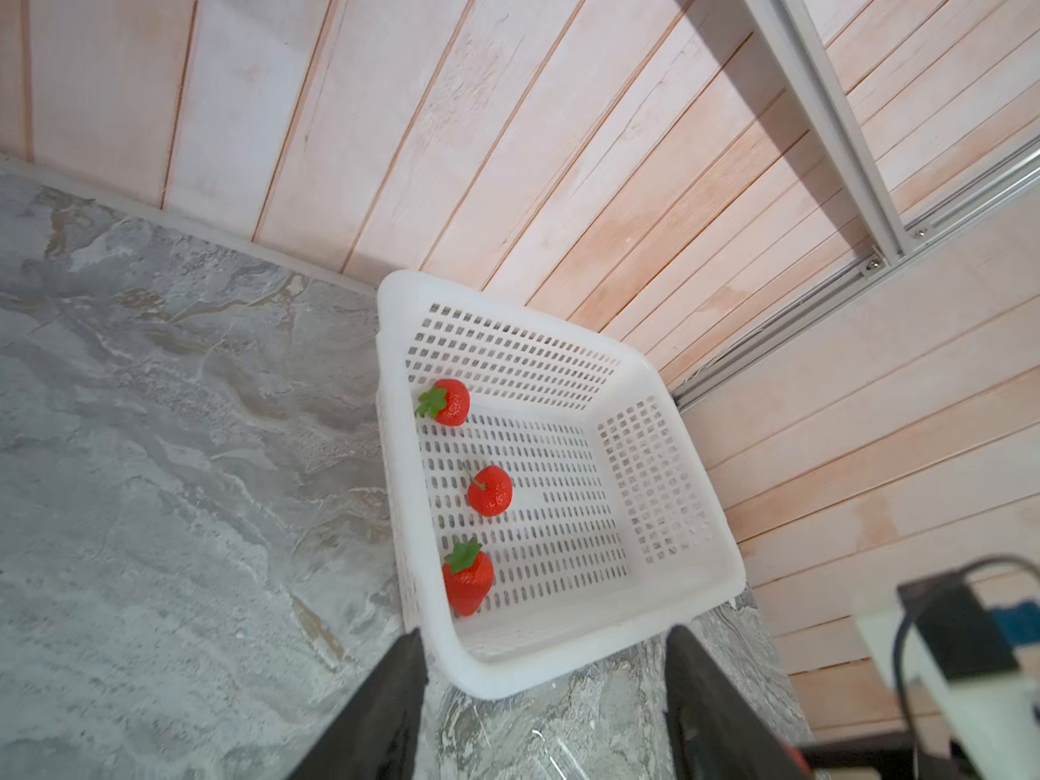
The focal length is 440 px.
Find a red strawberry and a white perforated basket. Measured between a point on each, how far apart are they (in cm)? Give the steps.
Red strawberry: at (444, 402), depth ≈ 36.9 cm
White perforated basket: at (609, 548), depth ≈ 46.7 cm
Difference across the image ≈ 21.2 cm
Depth difference = 46.7 − 36.9 = 9.8 cm
Distance = √(difference across the image² + depth difference²) = √(21.2² + 9.8²) = 23.4 cm
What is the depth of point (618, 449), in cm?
51.7
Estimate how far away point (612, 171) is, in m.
0.441
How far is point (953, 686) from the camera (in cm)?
16.2
